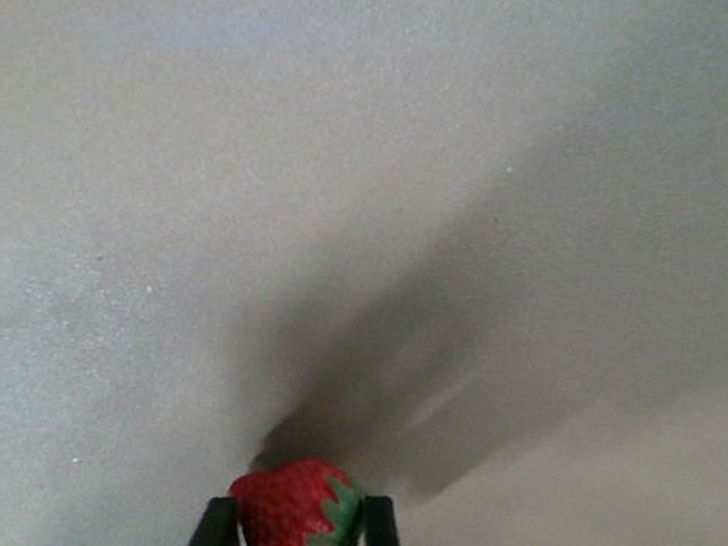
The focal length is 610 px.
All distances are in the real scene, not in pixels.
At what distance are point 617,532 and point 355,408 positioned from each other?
0.281 feet

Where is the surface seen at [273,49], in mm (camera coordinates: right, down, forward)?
(-21, -51, 140)

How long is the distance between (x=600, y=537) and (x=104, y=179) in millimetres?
167

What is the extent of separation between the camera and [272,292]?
6.06 inches

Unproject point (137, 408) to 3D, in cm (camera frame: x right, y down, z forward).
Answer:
(-6.1, 3.7, 16.0)

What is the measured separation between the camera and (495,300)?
156 mm

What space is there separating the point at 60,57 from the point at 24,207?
0.122 feet

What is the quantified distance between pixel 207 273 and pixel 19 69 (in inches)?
2.51

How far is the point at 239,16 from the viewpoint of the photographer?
0.138m

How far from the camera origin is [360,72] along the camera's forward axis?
14.2 centimetres

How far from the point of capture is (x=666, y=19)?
0.141m

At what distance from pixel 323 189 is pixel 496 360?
63 millimetres

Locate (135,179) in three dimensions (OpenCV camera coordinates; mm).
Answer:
(-55, -23, 146)

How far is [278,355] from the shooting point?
6.21 inches

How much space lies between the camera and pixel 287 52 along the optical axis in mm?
141

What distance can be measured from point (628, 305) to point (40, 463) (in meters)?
0.165

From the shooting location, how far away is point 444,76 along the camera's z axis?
0.143 m

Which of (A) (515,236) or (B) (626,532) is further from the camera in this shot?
(B) (626,532)

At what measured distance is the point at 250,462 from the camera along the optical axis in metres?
0.165

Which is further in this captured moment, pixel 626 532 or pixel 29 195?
pixel 626 532

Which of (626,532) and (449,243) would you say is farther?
(626,532)
